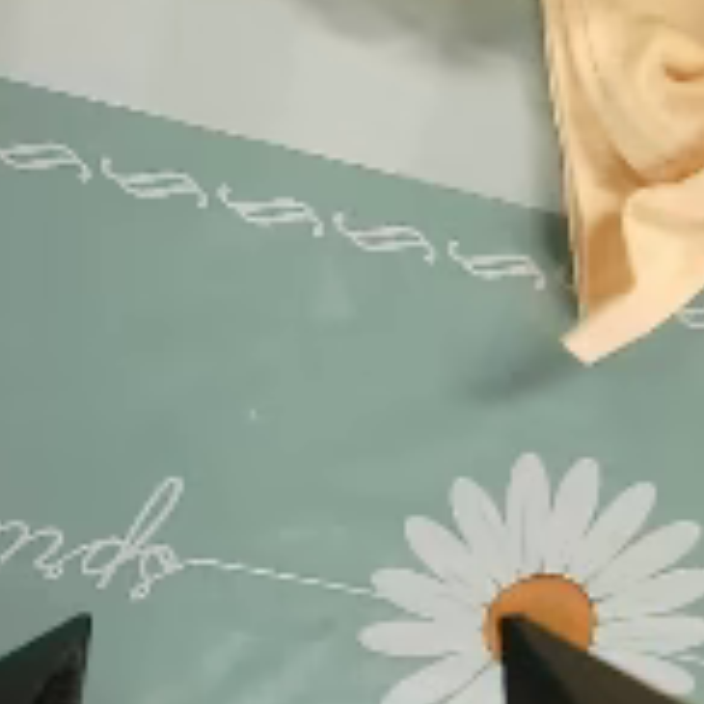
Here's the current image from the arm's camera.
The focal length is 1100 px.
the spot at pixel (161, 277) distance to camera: 13.6in.
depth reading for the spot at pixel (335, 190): 13.5in.
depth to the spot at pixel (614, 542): 15.2in.
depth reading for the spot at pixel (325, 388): 14.2in.
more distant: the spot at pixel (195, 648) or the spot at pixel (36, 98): The spot at pixel (195, 648).
